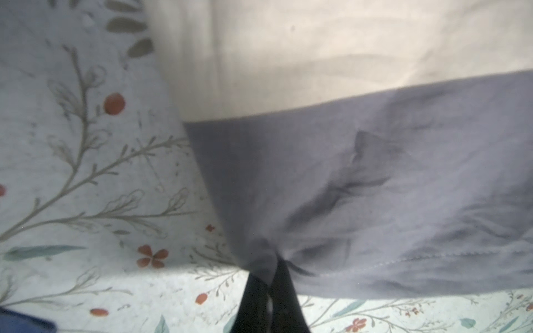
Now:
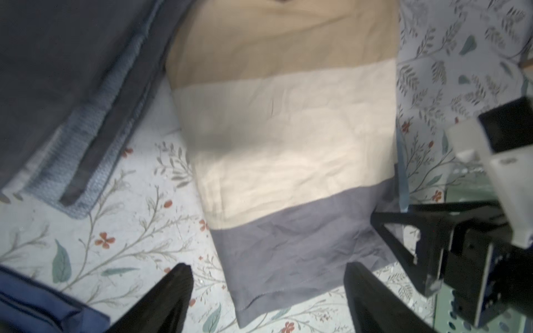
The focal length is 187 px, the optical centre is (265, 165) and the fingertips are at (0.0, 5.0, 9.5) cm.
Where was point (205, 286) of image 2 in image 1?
[223, 274]
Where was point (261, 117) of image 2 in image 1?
out of view
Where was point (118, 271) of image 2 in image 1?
[40, 252]
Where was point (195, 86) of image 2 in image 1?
out of view
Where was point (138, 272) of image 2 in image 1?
[84, 253]
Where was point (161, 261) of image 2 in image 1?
[128, 234]
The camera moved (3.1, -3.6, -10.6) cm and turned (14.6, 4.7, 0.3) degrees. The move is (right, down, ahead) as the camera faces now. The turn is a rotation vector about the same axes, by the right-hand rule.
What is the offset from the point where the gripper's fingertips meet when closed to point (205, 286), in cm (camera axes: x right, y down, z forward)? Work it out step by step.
In image 1: (223, 274)
Lens distortion: small
Corrected for the turn = (223, 274) rotated by (-14.6, -4.7, -0.3) degrees = (196, 356)
Parallax in y = 356 - 286 = 70 px
Pixels from centre = 356 - 165 = 191 px
Depth = (focal length · move down - pixels from centre · move ahead) / parallax = (187 · (-3.6) - 191 · (-10.6)) / 70 = (-673.2 - (-2024.6)) / 70 = 1351.4 / 70 = 19.3 cm
Right of the camera ≈ -6.2 cm
Down from the camera ≈ 11.7 cm
Offset = (right, down, depth) - fingertips = (-6.2, 11.7, 19.3) - (0.0, 5.0, 9.5) = (-6.2, 6.7, 9.8) cm
If I closed now, would that point be between the fingertips? no
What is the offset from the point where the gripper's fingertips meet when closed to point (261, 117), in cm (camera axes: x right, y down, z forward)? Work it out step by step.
In image 1: out of view, so can't triangulate
Depth by eye ≈ 15.9 cm
Right of the camera ≈ -0.3 cm
Down from the camera ≈ -3.8 cm
Offset = (right, down, depth) - fingertips = (-0.3, -3.8, 15.9) - (0.0, 5.0, 9.5) = (-0.3, -8.8, 6.4) cm
If I closed now, would that point be between the fingertips? no
